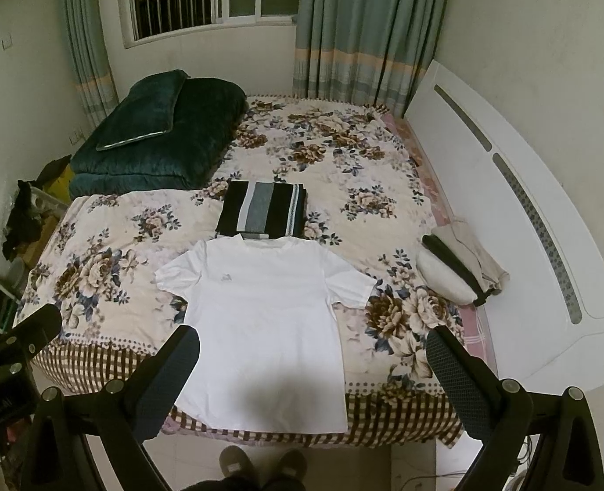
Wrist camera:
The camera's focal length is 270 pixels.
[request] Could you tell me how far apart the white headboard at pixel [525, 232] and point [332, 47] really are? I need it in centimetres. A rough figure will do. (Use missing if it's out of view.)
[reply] Around 151 cm.
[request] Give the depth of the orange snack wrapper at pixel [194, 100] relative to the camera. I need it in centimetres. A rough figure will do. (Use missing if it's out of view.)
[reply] missing
